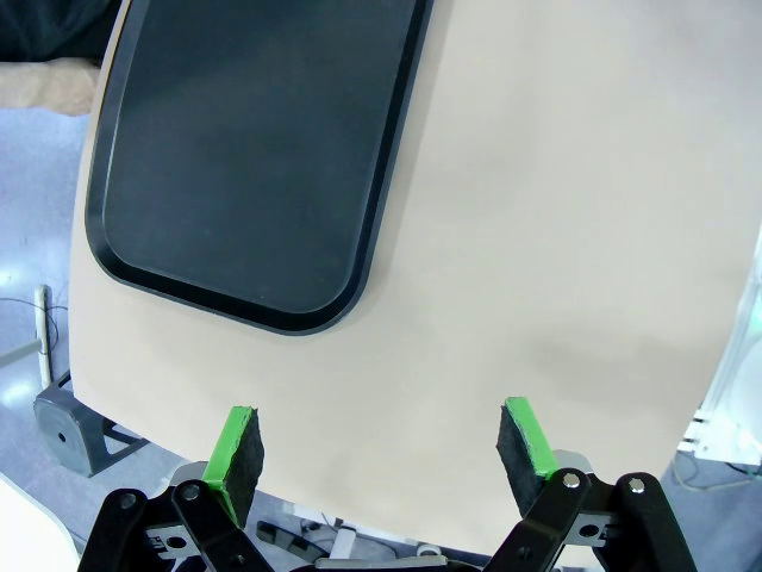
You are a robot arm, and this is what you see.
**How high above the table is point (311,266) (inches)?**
0.0 inches

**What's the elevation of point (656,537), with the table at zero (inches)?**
9.3 inches

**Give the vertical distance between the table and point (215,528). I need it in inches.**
9.5 inches

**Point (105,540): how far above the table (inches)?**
10.0 inches

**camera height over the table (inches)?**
11.8 inches

